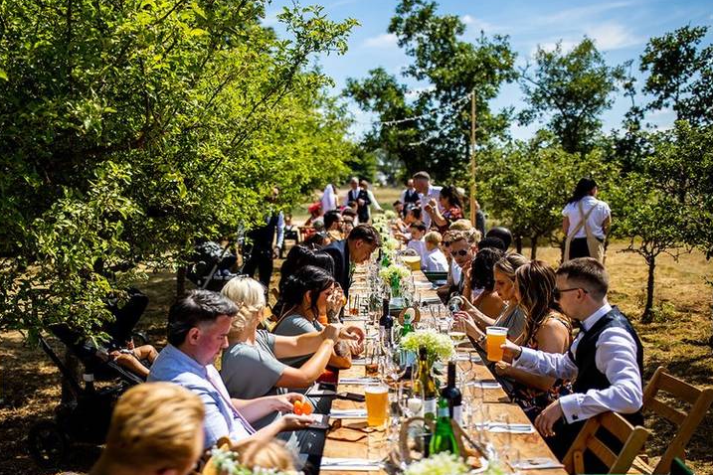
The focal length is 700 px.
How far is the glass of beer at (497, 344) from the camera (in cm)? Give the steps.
Endpoints: (497, 326), (494, 361)
Physical span: about 24.1 cm
Apparent span = sqrt((497 - 494)^2 + (361 - 326)^2) = 35 px
Distance = focal length * physical span / apparent span = 700 * 24.1 / 35 = 482.0 cm
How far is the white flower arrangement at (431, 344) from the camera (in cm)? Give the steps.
Endpoints: (402, 337), (453, 354)
Physical span: about 30.5 cm
Apparent span = sqrt((453 - 402)^2 + (354 - 337)^2) = 54 px
Distance = focal length * physical span / apparent span = 700 * 30.5 / 54 = 395.4 cm
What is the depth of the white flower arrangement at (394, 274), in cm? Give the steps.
Endpoints: (379, 275), (410, 275)
Physical span: about 31.5 cm
Apparent span = 410 - 379 = 31 px
Distance = focal length * physical span / apparent span = 700 * 31.5 / 31 = 711.3 cm
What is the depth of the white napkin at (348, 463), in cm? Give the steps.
Endpoints: (320, 463), (383, 465)
Physical span: about 30.0 cm
Apparent span = sqrt((383 - 320)^2 + (465 - 463)^2) = 63 px
Distance = focal length * physical span / apparent span = 700 * 30.0 / 63 = 333.3 cm
